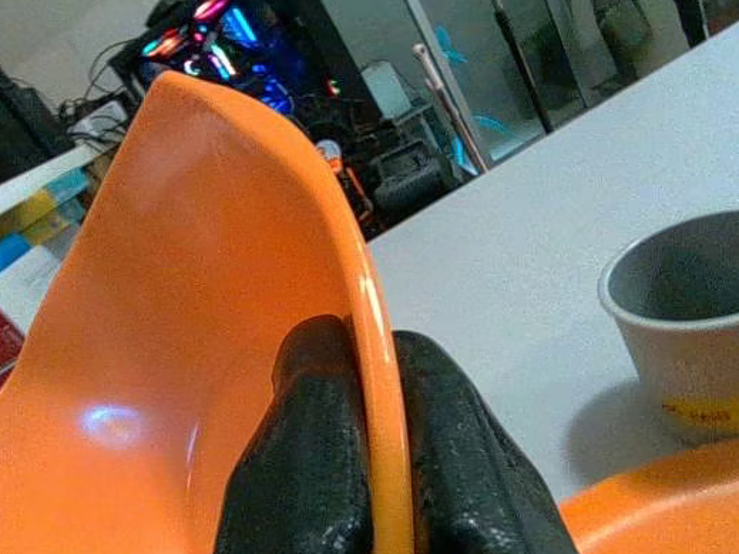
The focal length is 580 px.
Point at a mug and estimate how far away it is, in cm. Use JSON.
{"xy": [688, 292], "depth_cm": 24.9}
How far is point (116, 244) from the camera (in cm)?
17.2
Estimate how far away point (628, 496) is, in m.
0.238
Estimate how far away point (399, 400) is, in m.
0.066
